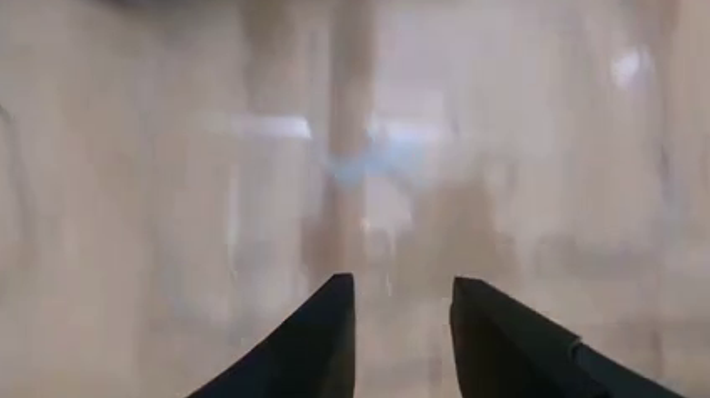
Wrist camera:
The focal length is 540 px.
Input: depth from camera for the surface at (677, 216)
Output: Close to 0.232 m.
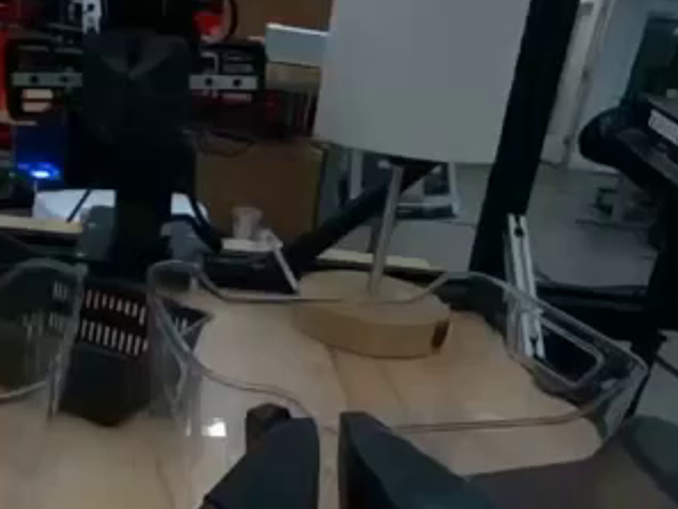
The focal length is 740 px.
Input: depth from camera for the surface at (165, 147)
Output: Close to 0.517 m.
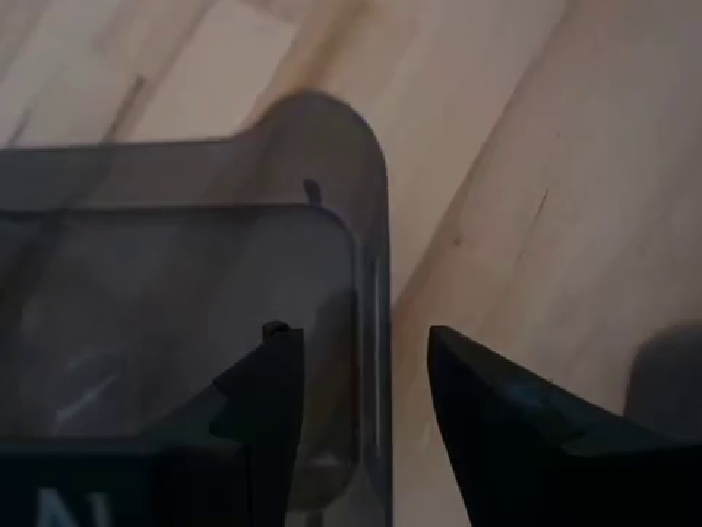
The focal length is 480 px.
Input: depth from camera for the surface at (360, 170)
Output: Close to 0.192 m.
